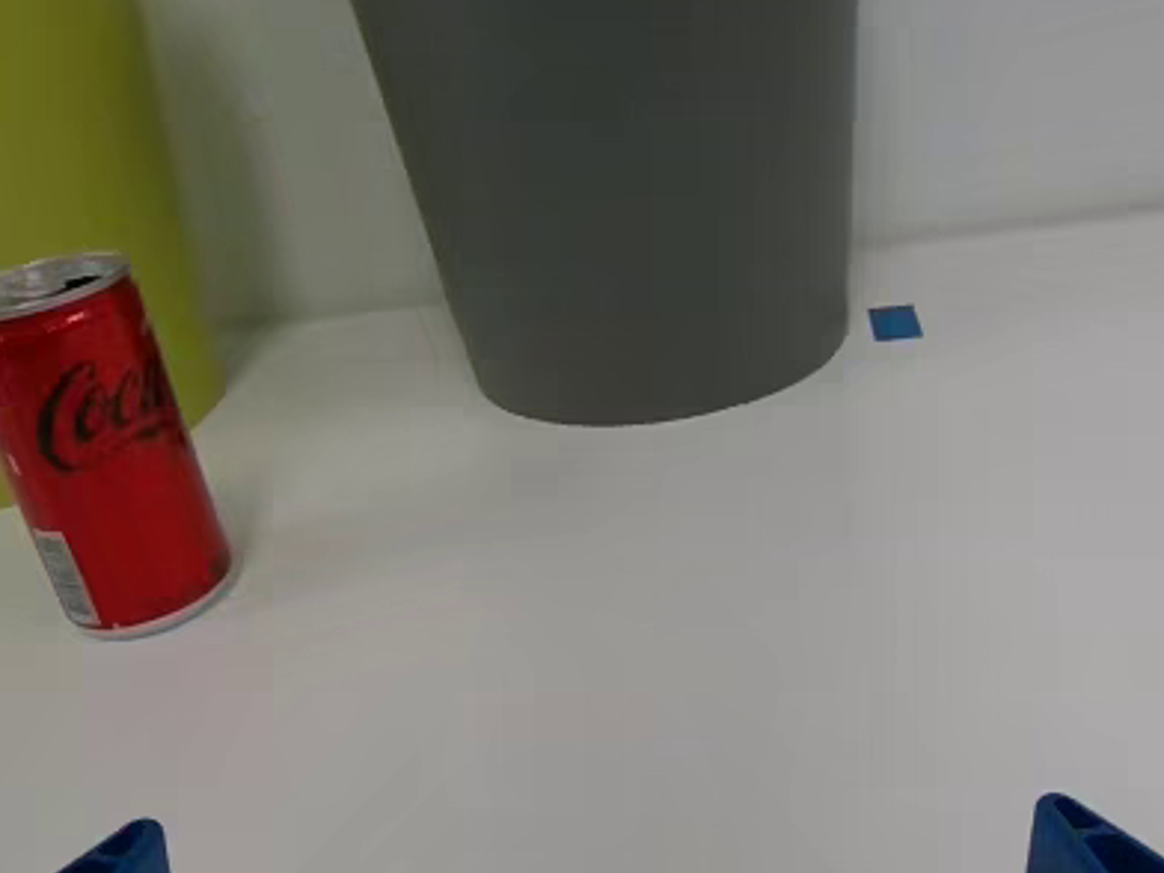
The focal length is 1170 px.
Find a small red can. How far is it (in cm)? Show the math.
Location: (72, 387)
Endpoints: (26, 269), (154, 627)
Span in pixels = √((154 - 26)² + (627 - 269)²) = 380 px
Actual span ≈ 11.0 cm
Distance = focal length · actual span / span in pixels = 1170 · 11.0 / 380 = 33.9 cm
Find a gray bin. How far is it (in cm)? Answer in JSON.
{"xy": [607, 4], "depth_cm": 35.6}
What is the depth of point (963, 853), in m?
0.231
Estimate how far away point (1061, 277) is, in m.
0.502
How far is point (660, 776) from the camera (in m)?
0.264
